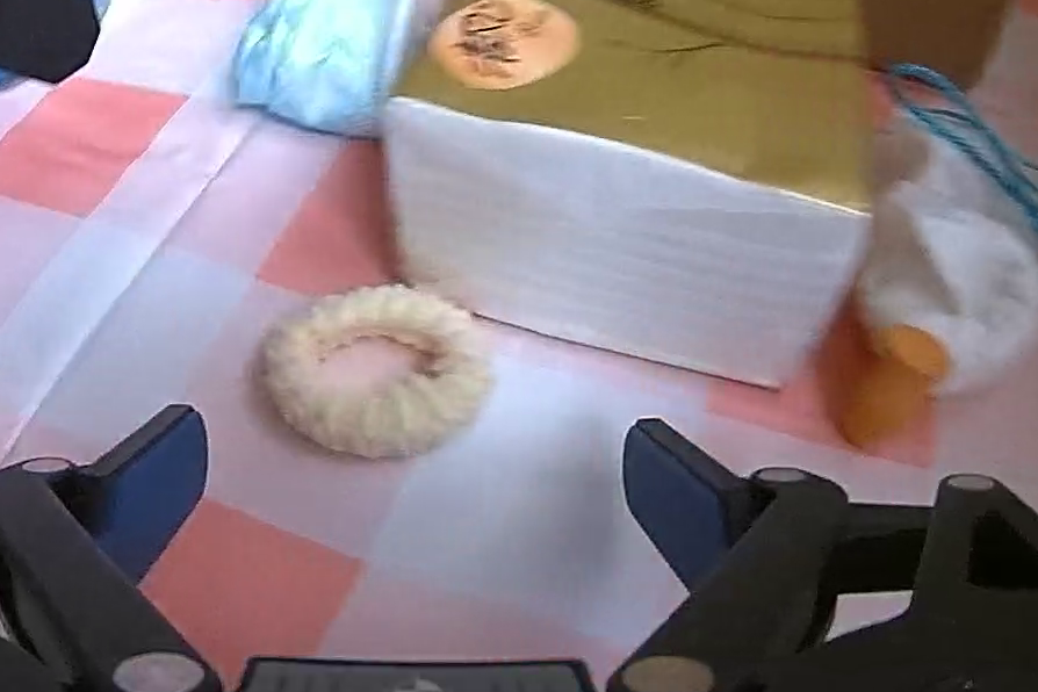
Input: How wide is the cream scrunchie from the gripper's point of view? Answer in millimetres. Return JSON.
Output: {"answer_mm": 44}
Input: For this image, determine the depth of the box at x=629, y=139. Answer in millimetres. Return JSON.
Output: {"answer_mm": 153}
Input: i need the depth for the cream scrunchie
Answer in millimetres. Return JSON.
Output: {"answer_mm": 176}
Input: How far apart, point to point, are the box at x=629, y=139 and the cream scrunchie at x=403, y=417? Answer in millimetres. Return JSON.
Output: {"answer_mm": 72}
